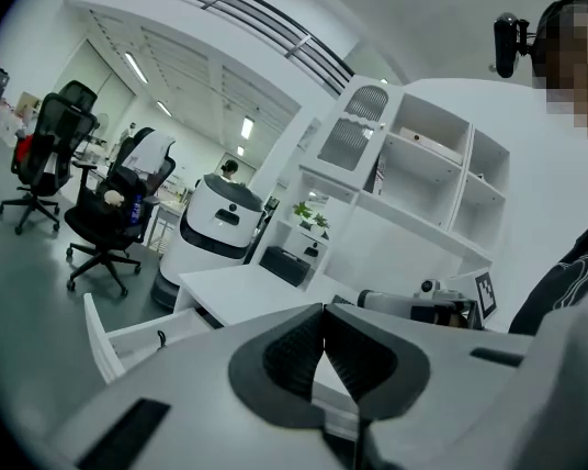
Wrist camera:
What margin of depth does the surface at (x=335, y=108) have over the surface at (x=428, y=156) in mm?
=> 120 millimetres
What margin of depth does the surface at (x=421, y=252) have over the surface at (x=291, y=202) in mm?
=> 195 millimetres
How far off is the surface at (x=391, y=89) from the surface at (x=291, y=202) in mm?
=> 793 millimetres
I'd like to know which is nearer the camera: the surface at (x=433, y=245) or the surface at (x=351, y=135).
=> The surface at (x=351, y=135)
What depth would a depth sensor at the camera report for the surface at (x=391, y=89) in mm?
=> 576 millimetres
